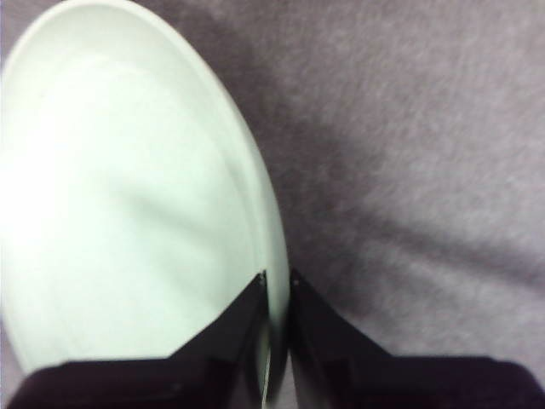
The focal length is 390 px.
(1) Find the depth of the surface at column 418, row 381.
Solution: 5.3 centimeters
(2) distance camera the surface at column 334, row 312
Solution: 9.8 centimeters
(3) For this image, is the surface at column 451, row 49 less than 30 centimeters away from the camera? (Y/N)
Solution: Y
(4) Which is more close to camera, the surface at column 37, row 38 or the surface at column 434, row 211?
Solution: the surface at column 434, row 211
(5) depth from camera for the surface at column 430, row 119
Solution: 12.7 centimeters
